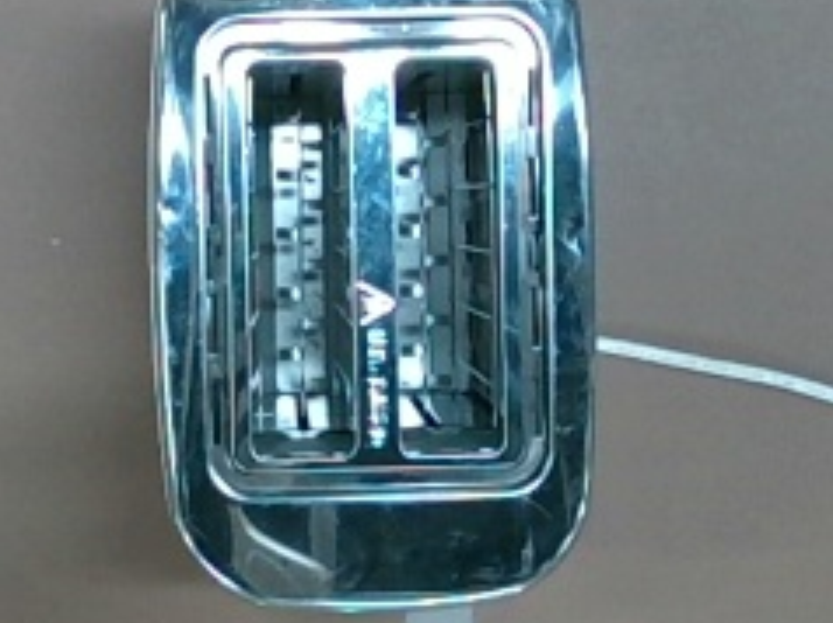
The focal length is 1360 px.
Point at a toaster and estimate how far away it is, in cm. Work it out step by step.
Location: (369, 253)
Edges: (156, 261), (594, 253)
Size in pixels = sqrt((594 - 156)^2 + (261 - 253)^2) = 438 px
Real size: about 15.3 cm
Depth = focal length * real size / size in pixels = 1360 * 15.3 / 438 = 47.5 cm
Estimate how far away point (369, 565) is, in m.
0.475
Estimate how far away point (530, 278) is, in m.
0.480
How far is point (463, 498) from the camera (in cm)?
47.4
